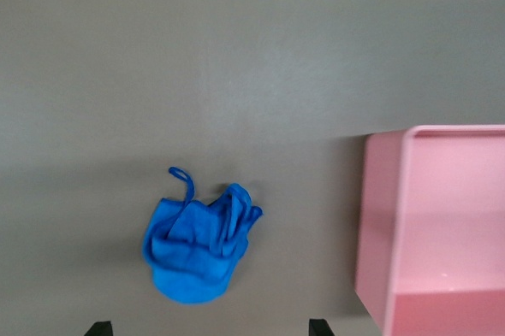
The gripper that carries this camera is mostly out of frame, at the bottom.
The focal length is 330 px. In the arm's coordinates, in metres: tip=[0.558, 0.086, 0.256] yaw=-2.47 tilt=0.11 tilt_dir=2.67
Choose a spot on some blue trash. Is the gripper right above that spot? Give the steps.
Blue trash: pixel (195, 242)
Going straight down, the gripper lands at: (213, 216)
Gap right in the image ≈ -0.023 m
Gap up in the image ≈ -0.035 m
Image right, in the arm's axes = (cos(yaw), sin(yaw)) = (cos(-2.47), sin(-2.47)) = (-0.783, -0.622)
Image up, in the arm's axes = (-sin(yaw), cos(yaw)) = (0.622, -0.783)
Move = gap right * image right + gap up * image up = -0.023 * (-0.783, -0.622) + (-0.035) * (0.622, -0.783) = (-0.004, 0.042) m
Goal = tip + move = (0.558, 0.086) + (-0.004, 0.042) = (0.554, 0.128) m
Distance to move = sqrt((-0.004)^2 + 0.042^2) = 0.042 m
Lined up (within 0.02 m)? 0.042 >= 0.02, so no
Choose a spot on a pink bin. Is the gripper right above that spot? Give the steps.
Pink bin: pixel (431, 264)
Going straight down, the gripper lands at: (213, 216)
Gap right in the image ≈ 0.294 m
Gap up in the image ≈ -0.083 m
Image right, in the arm's axes = (cos(yaw), sin(yaw)) = (cos(-2.47), sin(-2.47)) = (-0.783, -0.622)
Image up, in the arm's axes = (-sin(yaw), cos(yaw)) = (0.622, -0.783)
Move = gap right * image right + gap up * image up = 0.294 * (-0.783, -0.622) + (-0.083) * (0.622, -0.783) = (-0.282, -0.118) m
Goal = tip + move = (0.558, 0.086) + (-0.282, -0.118) = (0.276, -0.032) m
Distance to move = sqrt((-0.282)^2 + (-0.118)^2) = 0.306 m
Lined up (within 0.02 m)? 0.306 >= 0.02, so no
